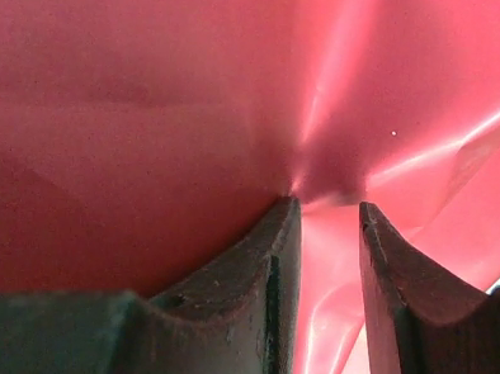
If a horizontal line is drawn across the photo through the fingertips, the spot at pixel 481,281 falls below it.
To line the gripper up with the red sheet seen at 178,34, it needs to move 32 millimeters left.
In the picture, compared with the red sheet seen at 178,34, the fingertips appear lower.
